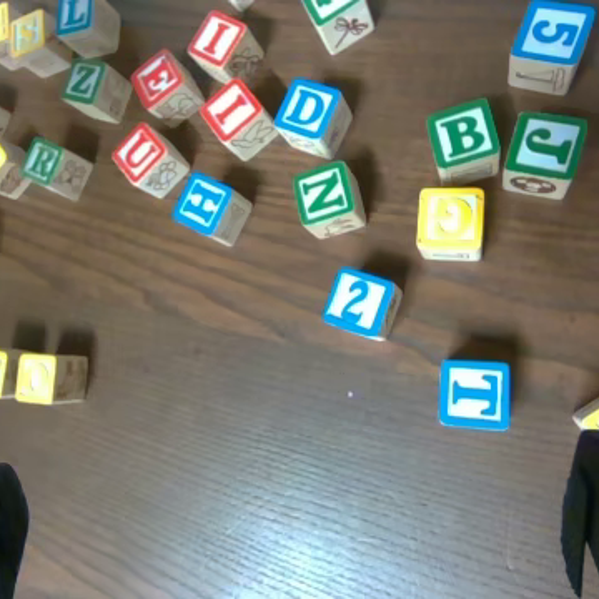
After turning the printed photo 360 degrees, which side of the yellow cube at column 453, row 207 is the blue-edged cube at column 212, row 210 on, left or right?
left
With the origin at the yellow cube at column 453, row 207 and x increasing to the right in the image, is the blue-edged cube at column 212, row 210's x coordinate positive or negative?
negative
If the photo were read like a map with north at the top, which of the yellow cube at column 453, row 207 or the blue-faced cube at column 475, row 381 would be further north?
the yellow cube
